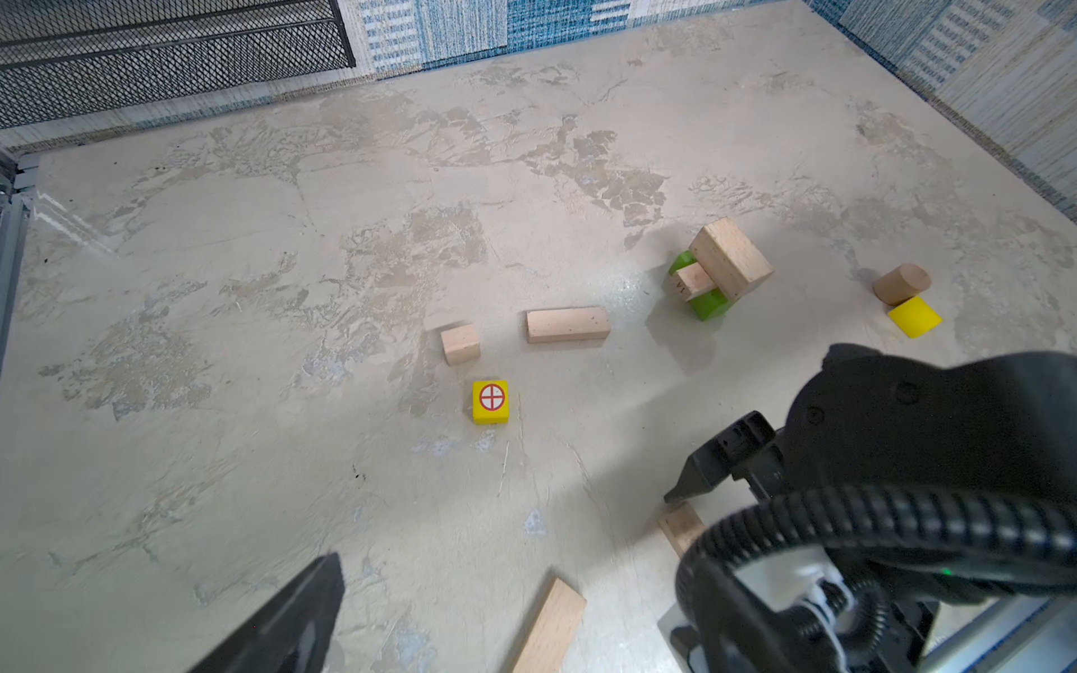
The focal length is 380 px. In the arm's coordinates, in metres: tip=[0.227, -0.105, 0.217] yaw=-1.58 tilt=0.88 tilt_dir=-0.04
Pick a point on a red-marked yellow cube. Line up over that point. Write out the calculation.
Red-marked yellow cube: at (488, 391)
Going straight down, the gripper lands at: (505, 515)
Offset right in the picture ≈ -0.015 m
Offset up in the picture ≈ 0.088 m
Picture right, in the arm's axes = (cos(yaw), sin(yaw)) = (cos(-1.58), sin(-1.58)) = (-0.009, -1.000)
Picture up, in the arm's axes = (-sin(yaw), cos(yaw)) = (1.000, -0.009)
Move = offset right * picture right + offset up * picture up = -0.015 * (-0.009, -1.000) + 0.088 * (1.000, -0.009) = (0.088, 0.014) m
Goal = tip + move = (0.227, -0.105) + (0.088, 0.014) = (0.315, -0.091) m
Distance to move = sqrt(0.088^2 + 0.014^2) = 0.089 m
Lined up before the move (within 0.02 m)? 0.089 >= 0.02, so no
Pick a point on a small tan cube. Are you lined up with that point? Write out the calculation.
Small tan cube: at (461, 337)
Going straight down, the gripper lands at: (505, 515)
Offset right in the picture ≈ -0.037 m
Offset up in the picture ≈ 0.128 m
Picture right, in the arm's axes = (cos(yaw), sin(yaw)) = (cos(-1.58), sin(-1.58)) = (-0.009, -1.000)
Picture up, in the arm's axes = (-sin(yaw), cos(yaw)) = (1.000, -0.009)
Move = offset right * picture right + offset up * picture up = -0.037 * (-0.009, -1.000) + 0.128 * (1.000, -0.009) = (0.128, 0.036) m
Goal = tip + move = (0.227, -0.105) + (0.128, 0.036) = (0.355, -0.069) m
Distance to move = sqrt(0.128^2 + 0.036^2) = 0.133 m
Lined up (within 0.02 m)? 0.133 >= 0.02, so no
